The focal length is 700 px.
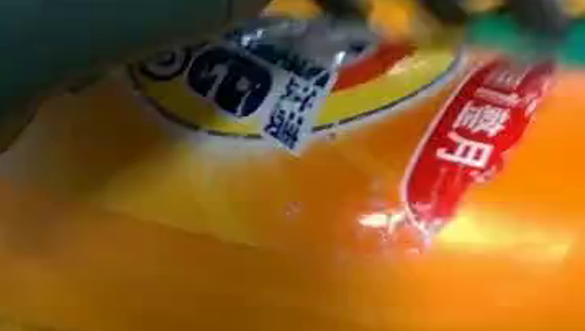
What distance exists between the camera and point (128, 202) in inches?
5.31

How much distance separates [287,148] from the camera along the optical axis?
12.6 cm

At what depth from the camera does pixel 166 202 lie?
13.2 centimetres

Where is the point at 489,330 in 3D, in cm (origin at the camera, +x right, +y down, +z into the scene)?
(3.0, 2.5, 10.4)

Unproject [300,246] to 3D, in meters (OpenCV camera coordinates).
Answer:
(0.002, 0.014, 0.120)

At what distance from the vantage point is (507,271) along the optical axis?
0.103 meters

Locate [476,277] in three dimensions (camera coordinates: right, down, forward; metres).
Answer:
(0.028, 0.017, 0.105)

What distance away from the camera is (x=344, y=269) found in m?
0.116

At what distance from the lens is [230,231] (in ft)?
0.413

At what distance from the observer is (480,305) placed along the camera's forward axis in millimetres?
104

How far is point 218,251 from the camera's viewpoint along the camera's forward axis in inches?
4.99

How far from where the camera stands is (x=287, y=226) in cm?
12.2
